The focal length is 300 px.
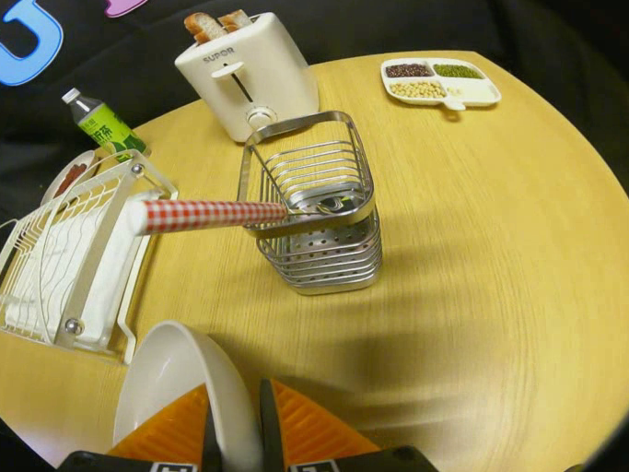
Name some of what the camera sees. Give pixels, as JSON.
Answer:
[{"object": "plate", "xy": [177, 372]}, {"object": "basket", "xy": [320, 206]}]

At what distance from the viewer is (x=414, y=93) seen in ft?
1.123

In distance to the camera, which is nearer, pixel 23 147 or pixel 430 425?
pixel 430 425

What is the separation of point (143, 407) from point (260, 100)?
14.60 inches

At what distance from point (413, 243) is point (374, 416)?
14.9 centimetres

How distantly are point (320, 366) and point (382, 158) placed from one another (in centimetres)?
23.5

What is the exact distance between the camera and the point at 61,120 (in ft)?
1.797

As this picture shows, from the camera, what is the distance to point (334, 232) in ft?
0.631

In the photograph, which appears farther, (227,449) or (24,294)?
(24,294)

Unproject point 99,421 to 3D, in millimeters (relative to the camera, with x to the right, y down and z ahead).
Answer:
(-213, 224, 196)

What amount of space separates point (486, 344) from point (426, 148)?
22.2cm

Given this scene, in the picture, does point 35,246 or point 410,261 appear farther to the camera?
point 35,246

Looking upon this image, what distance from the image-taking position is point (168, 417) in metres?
0.086

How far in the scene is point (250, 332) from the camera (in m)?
0.228

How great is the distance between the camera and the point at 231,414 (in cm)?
8.9

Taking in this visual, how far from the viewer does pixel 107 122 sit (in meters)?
0.367

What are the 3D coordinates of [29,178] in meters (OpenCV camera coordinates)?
(-0.961, -0.277, 0.681)

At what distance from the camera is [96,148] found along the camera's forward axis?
2.199 feet
